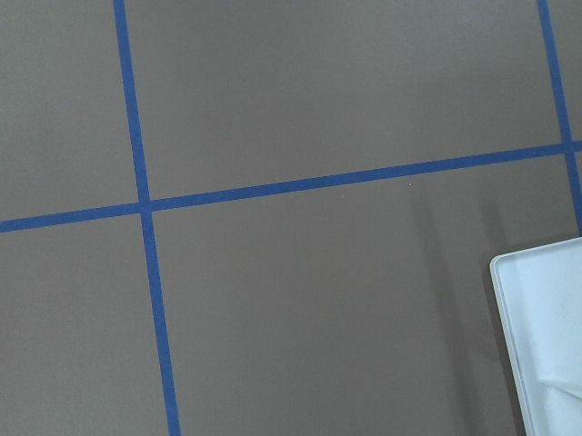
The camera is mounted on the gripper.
Query: How far is the surface at column 281, row 41 from where the picture was taken? Round it.
Result: Approximately 0.40 m
Query: Need depth of the surface at column 114, row 54 from the camera. Round it.
Result: Approximately 0.39 m
Query: Tell me the distance from the viewpoint to the surface at column 393, row 310. Round it.
Result: Approximately 0.39 m
Query: How far off is the surface at column 114, row 54 from the surface at column 281, row 41? Round it.
Result: Approximately 0.15 m
Query: Looking at this photo, what's the depth of the surface at column 47, row 224? Round it.
Result: Approximately 0.38 m
Query: In this picture, how far from the camera is the surface at column 450, row 132? Round it.
Result: Approximately 0.40 m
Query: how far away is the surface at column 380, row 26 from the surface at column 111, row 39
Round it.
Result: Approximately 0.25 m
Query: Looking at this photo, what's the depth of the surface at column 111, row 39? Round it.
Result: Approximately 0.39 m
